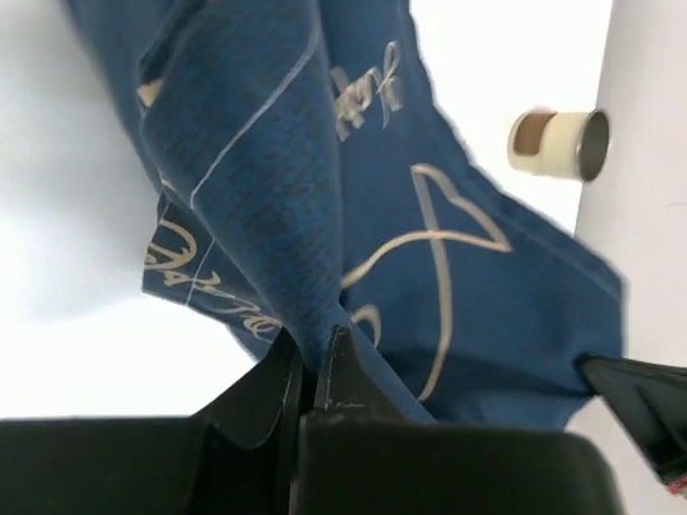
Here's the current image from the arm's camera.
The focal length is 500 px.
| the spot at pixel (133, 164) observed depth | 29.5 centimetres. |
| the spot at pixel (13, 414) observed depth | 27.8 centimetres. |
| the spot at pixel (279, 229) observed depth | 12.9 centimetres. |
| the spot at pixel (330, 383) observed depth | 9.6 centimetres. |
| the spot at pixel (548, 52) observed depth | 57.4 centimetres. |
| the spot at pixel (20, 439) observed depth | 3.3 centimetres. |
